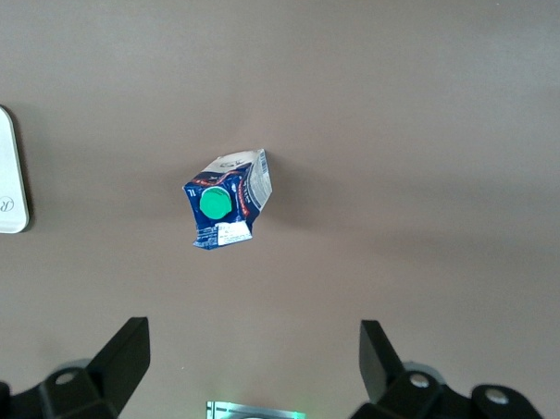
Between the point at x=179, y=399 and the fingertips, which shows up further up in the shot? the fingertips
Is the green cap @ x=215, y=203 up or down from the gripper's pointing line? up
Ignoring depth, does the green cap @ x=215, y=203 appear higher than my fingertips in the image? yes
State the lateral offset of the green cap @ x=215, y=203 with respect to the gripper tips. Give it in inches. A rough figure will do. left 2
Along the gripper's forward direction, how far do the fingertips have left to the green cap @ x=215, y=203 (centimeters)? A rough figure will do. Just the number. 22
